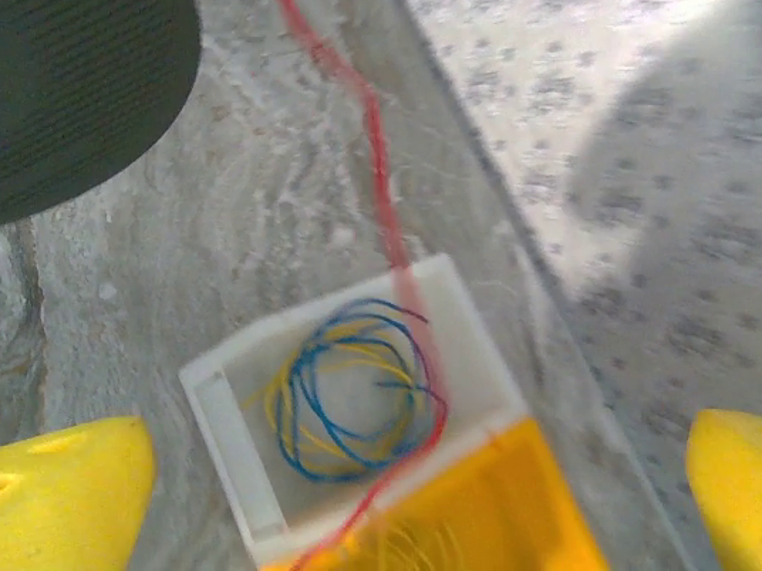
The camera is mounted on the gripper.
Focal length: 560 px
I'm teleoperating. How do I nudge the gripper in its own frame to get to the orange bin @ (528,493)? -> Right by 2.9 inches, down by 9.6 inches, forward by 7.4 inches.
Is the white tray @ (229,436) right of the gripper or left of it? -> Left.
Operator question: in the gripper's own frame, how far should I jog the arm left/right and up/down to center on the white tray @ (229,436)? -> Left by 4.2 inches, down by 6.7 inches.
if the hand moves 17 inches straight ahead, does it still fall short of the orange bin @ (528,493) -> Nope.
